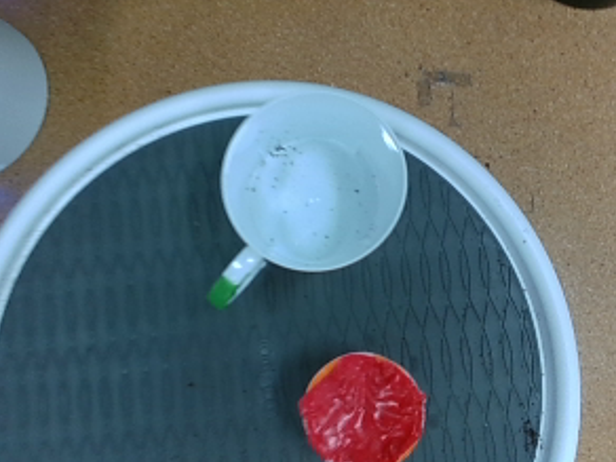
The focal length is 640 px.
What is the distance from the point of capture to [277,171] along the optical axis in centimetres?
32.2

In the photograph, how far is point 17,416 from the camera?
1.050ft

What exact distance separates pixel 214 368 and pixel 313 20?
1.065 ft

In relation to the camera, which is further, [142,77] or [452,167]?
[142,77]

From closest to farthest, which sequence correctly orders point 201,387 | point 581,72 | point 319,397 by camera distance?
point 319,397 < point 201,387 < point 581,72

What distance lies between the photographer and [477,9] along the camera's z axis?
1.750 feet

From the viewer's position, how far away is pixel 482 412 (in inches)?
12.57

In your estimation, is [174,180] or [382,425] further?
[174,180]

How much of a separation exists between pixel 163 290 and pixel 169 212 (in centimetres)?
4.0

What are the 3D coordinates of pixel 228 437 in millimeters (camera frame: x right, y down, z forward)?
(-39, 101, 318)

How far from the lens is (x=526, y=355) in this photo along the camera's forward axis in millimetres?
323

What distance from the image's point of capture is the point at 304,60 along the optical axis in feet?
1.732

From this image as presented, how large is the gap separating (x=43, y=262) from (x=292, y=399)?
0.143 metres

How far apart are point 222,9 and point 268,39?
0.151ft

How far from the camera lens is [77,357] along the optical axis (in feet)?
1.062

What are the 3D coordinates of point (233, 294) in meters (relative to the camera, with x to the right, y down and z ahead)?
(-0.031, 0.026, 0.265)

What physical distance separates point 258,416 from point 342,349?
0.053 metres

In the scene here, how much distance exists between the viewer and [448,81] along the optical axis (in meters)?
0.525

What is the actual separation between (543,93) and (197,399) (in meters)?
0.372

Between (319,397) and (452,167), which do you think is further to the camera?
(452,167)

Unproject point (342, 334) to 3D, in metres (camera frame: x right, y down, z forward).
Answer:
(0.018, 0.052, 0.325)

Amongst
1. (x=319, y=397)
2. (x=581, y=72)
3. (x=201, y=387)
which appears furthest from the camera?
(x=581, y=72)

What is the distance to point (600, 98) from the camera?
1.714 feet
